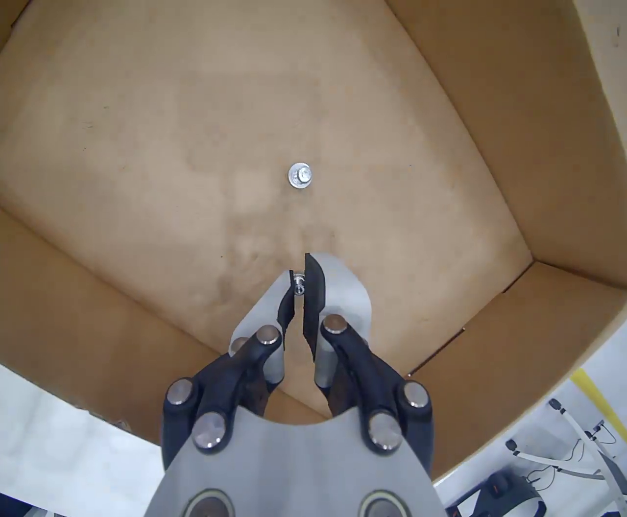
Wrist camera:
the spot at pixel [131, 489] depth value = 20cm
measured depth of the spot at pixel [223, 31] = 11cm
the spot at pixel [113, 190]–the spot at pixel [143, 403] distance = 11cm
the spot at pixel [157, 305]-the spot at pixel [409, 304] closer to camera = the spot at pixel [157, 305]
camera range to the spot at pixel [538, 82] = 8cm
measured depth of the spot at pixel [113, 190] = 12cm
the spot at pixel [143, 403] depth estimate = 10cm
